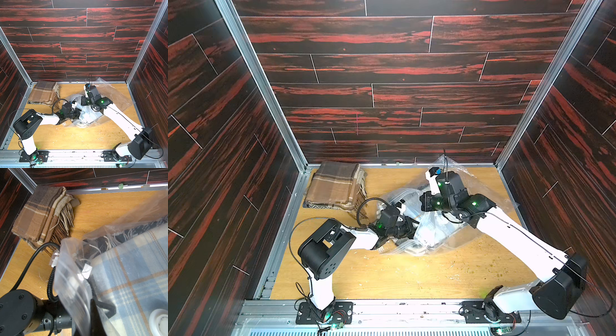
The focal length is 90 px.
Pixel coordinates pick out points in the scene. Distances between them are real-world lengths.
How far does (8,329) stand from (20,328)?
0.016 m

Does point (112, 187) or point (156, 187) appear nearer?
point (156, 187)

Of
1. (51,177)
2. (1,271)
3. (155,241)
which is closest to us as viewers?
(155,241)

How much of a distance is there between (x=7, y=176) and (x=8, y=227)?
258 millimetres

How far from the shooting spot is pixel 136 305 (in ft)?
0.651

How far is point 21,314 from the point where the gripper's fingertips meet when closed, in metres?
0.105

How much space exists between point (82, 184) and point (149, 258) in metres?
0.477

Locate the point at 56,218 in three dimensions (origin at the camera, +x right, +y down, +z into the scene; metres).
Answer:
(-0.113, -0.126, 0.386)

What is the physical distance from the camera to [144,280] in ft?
0.676

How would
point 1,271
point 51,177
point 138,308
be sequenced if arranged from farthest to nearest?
point 1,271, point 51,177, point 138,308

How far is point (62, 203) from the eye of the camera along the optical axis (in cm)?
38.8

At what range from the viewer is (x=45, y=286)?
40.9cm

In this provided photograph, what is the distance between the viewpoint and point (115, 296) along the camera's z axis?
21.8cm

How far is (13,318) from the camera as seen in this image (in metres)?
0.135

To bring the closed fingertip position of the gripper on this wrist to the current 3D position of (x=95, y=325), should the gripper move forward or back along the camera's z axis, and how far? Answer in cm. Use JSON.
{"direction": "back", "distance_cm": 3.1}

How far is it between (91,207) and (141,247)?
0.313 metres

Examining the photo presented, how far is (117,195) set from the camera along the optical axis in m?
0.424

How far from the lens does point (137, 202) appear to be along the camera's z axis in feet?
1.246

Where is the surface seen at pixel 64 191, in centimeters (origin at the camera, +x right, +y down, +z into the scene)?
(-8.3, -24.4, 40.8)

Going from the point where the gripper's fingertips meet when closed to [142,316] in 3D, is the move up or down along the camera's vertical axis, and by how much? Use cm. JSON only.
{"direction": "down", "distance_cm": 7.1}

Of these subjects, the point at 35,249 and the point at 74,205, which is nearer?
the point at 35,249

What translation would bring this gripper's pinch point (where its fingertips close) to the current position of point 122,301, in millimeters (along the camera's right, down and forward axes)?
(85, 53, 115)

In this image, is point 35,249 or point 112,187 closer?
point 35,249

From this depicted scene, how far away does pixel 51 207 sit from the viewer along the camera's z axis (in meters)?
0.388

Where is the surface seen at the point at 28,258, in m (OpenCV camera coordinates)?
(-0.290, 0.030, 0.499)

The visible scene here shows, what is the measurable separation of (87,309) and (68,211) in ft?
1.364

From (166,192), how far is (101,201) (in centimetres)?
25.0
